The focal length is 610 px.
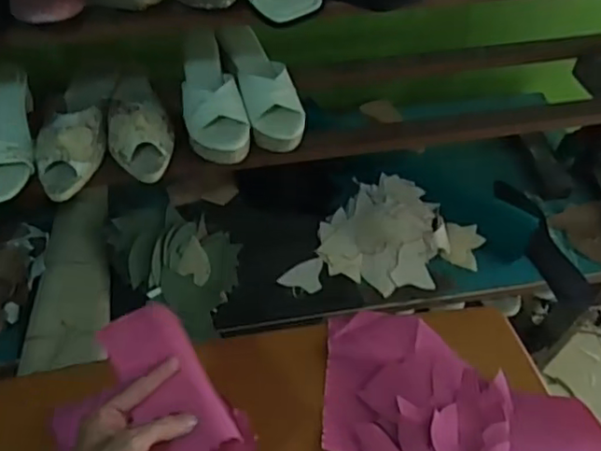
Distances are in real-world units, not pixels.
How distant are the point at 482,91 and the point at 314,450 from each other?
84.5 centimetres

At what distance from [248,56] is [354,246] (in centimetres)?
36.9

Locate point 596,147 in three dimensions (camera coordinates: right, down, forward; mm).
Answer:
(547, -146, 1177)

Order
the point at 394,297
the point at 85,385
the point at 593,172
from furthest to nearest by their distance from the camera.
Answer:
the point at 593,172 > the point at 394,297 > the point at 85,385

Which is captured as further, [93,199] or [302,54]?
[302,54]

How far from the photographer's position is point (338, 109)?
4.188ft

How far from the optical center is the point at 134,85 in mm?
904

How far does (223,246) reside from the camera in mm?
1021

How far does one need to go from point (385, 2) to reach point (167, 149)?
338mm

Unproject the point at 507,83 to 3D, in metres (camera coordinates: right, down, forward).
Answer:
(0.422, -0.295, 1.284)

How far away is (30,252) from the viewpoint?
98.8 cm

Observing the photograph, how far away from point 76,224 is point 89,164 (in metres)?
0.219

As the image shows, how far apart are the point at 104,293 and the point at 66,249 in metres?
0.093

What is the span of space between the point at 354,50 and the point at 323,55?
0.062 m

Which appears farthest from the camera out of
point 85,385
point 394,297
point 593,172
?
point 593,172

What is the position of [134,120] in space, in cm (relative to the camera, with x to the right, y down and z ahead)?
(-22.1, -13.9, 79.0)

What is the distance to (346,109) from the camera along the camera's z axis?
1.282 meters

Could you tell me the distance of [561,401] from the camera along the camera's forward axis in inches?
32.43

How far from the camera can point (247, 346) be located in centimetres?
79.2

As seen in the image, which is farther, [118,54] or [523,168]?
[523,168]

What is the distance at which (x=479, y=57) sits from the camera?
1037mm

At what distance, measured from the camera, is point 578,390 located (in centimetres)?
160.8

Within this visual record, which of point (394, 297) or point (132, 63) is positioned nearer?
point (132, 63)
